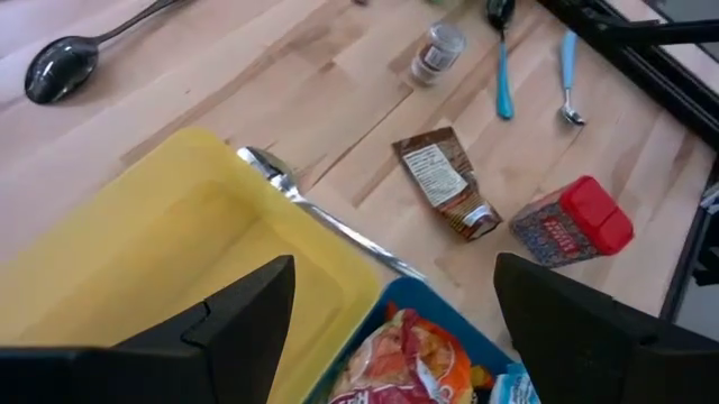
The gripper backs away from the brown food packet at pixel (446, 182) by moving to the left.
In the image, the sideways direction away from the yellow tray at pixel (170, 258) for the gripper is right.
Direction to move the gripper sideways, away from the red spice tin at pixel (573, 222): left.
Vertical direction of the yellow tray at pixel (170, 258) from the brown food packet at pixel (446, 182) in the frame: down
